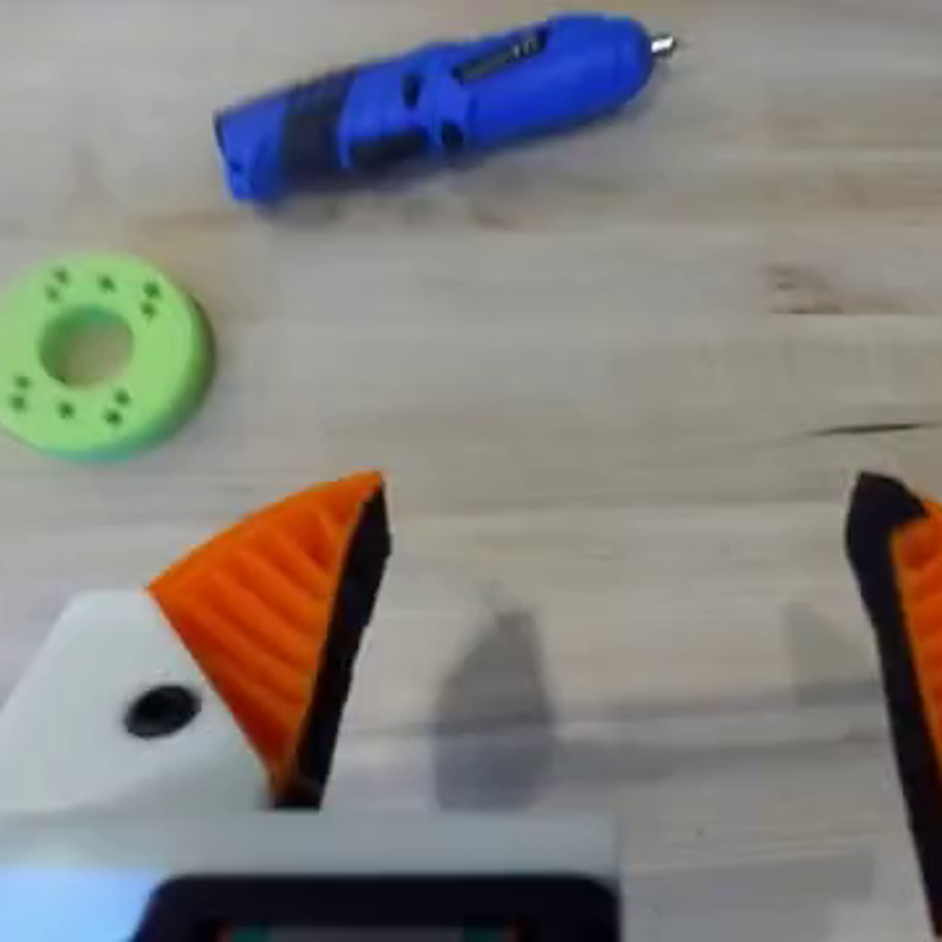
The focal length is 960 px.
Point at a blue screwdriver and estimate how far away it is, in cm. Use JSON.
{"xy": [430, 105], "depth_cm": 42.4}
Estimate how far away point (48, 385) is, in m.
0.39
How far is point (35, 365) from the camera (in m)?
0.39
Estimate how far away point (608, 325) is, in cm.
44.4
